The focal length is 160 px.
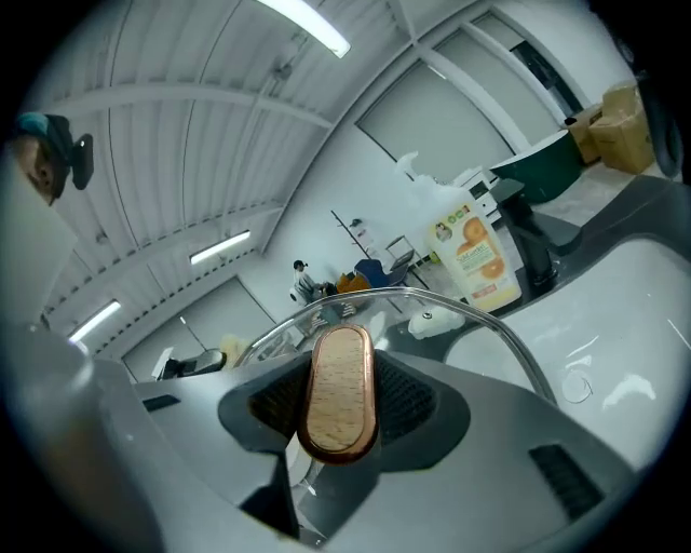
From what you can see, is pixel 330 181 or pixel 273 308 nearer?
pixel 330 181

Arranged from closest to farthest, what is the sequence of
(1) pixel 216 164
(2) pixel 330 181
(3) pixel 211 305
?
1. (1) pixel 216 164
2. (2) pixel 330 181
3. (3) pixel 211 305

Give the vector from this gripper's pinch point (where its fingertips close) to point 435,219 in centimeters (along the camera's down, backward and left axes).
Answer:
(-13.2, -11.2, -14.1)

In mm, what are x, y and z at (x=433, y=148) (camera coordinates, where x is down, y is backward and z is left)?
(-1833, -1878, -1297)

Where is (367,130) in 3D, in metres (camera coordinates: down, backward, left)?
(-2.328, -2.140, -0.365)

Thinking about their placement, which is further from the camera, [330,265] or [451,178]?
[330,265]

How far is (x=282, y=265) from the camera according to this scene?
175.35 inches

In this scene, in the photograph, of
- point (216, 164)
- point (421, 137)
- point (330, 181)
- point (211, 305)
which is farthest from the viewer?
point (211, 305)

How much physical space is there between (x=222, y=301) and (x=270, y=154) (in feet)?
11.509

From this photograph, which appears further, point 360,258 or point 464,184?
point 360,258

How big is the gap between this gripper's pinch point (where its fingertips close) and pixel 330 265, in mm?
3569

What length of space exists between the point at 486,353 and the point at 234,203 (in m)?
3.265

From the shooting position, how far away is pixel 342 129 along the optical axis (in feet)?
7.359

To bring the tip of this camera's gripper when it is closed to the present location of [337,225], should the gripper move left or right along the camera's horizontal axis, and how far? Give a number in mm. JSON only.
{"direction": "left", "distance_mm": 146}

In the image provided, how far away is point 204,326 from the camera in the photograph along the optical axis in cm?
299.9

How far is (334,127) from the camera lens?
6.929 ft

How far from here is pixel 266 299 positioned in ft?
13.549

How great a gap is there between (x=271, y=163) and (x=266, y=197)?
0.800m

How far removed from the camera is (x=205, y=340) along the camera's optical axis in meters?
2.893

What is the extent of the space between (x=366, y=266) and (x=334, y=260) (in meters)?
1.587

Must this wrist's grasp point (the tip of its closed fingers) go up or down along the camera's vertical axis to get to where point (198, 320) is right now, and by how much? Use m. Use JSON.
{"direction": "down", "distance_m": 1.046}

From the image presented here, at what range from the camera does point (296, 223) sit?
3563 millimetres

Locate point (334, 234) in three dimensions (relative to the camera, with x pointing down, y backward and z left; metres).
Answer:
(-0.780, -3.264, 0.225)

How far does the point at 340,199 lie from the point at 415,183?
2902 mm

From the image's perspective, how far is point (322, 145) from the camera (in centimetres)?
251.1

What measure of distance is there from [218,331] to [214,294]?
3.035 ft

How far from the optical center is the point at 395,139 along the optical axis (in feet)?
6.728
